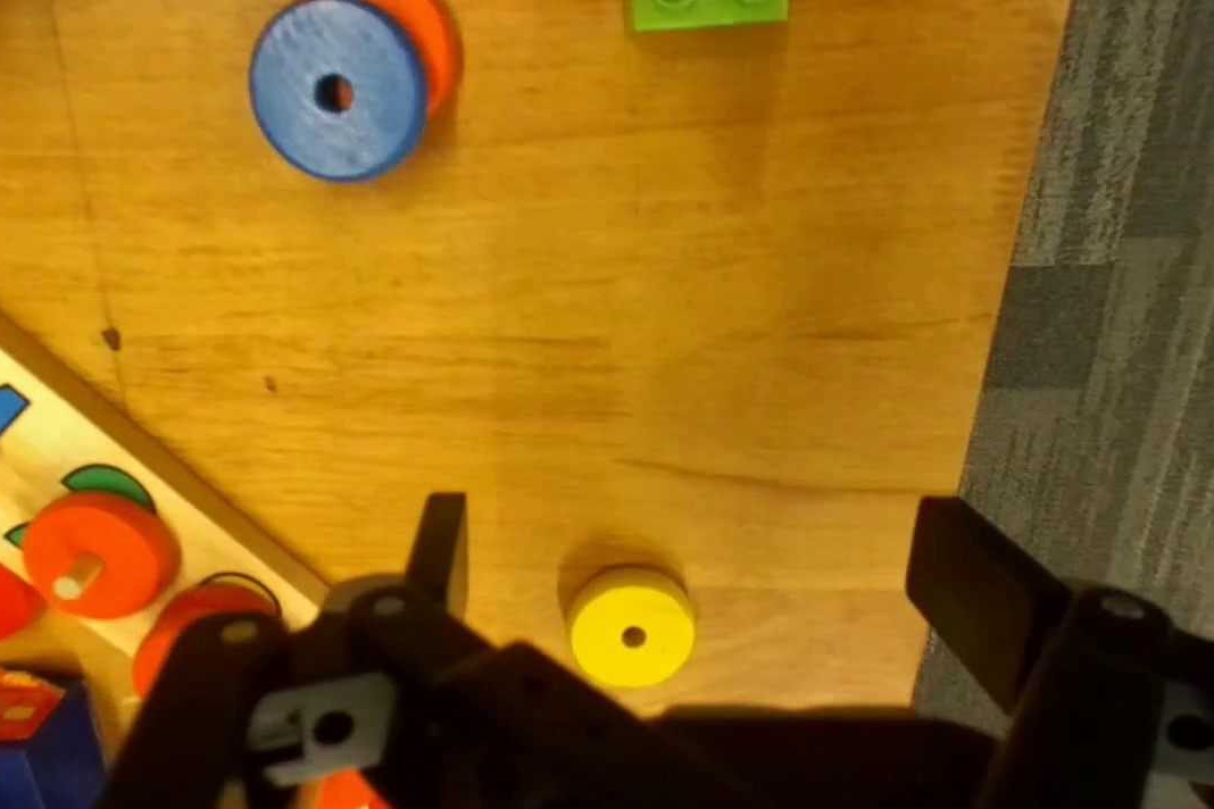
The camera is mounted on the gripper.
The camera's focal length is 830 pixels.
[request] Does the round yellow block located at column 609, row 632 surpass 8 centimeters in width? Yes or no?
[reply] no
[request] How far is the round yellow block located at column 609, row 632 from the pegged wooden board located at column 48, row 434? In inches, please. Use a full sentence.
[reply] The distance of the round yellow block located at column 609, row 632 from the pegged wooden board located at column 48, row 434 is about 6.3 inches.
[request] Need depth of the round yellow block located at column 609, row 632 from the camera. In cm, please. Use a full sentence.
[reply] Looking through the camera, the round yellow block located at column 609, row 632 is about 23.8 centimeters away.
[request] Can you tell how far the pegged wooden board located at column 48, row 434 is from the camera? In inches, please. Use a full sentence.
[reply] Looking through the camera, the pegged wooden board located at column 48, row 434 is about 8.5 inches away.
